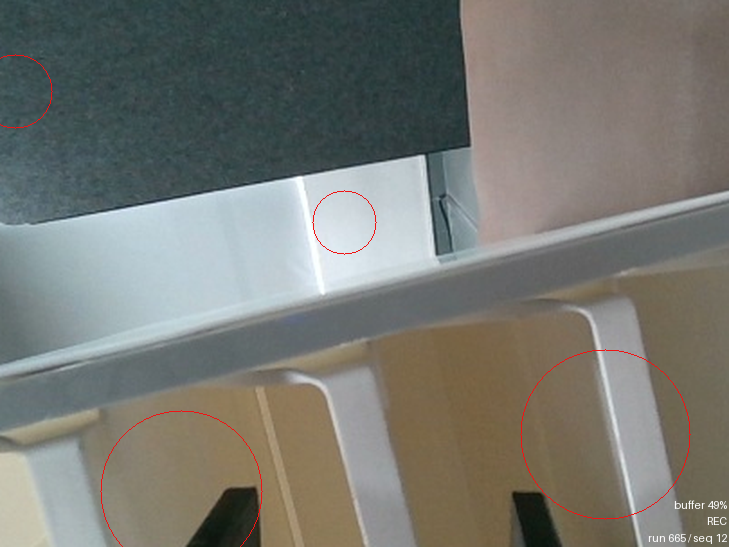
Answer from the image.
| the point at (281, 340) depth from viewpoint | 6.2 inches |
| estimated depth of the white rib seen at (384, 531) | 6.4 inches |
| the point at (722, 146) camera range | 10.3 inches |
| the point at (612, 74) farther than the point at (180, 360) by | 7.2 inches |
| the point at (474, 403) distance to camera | 8.9 inches |
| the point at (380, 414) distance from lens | 6.5 inches |
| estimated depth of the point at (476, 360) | 8.9 inches |
